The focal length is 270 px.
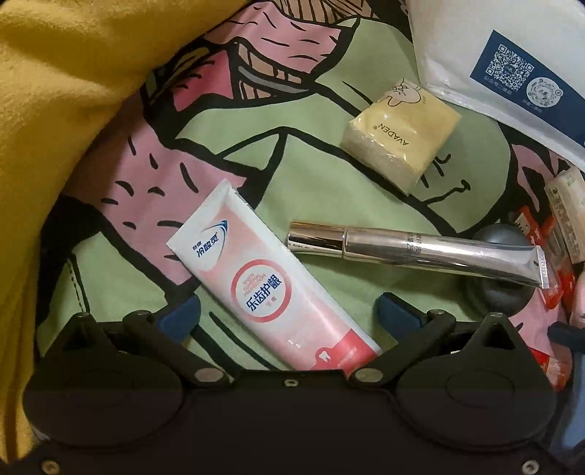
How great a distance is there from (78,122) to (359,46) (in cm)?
22.9

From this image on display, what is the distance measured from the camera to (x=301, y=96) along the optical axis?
178 millimetres

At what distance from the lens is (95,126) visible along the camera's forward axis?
0.13 meters

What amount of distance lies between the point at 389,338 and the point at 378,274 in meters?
0.04

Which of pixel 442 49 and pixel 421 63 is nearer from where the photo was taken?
pixel 442 49

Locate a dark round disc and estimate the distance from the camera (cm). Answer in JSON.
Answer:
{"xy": [501, 285], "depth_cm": 12.2}

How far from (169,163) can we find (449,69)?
213 mm

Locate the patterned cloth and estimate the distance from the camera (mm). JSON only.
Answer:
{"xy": [314, 190], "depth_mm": 157}

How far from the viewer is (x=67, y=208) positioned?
6.04 inches

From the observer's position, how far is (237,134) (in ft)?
0.54

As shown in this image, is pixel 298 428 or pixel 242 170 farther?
pixel 242 170

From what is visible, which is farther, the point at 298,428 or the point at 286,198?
the point at 286,198

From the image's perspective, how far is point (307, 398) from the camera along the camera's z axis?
0.174ft

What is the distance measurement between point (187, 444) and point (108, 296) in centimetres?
13.3

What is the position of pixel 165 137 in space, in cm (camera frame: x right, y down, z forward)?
(-8.8, -6.6, 16.9)

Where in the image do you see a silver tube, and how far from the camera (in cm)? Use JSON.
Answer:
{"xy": [421, 249], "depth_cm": 12.7}

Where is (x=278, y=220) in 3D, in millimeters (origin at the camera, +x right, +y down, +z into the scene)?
(-7, -6, 152)

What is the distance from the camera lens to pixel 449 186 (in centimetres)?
15.8

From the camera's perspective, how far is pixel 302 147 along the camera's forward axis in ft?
0.54

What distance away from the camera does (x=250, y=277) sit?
0.438 feet
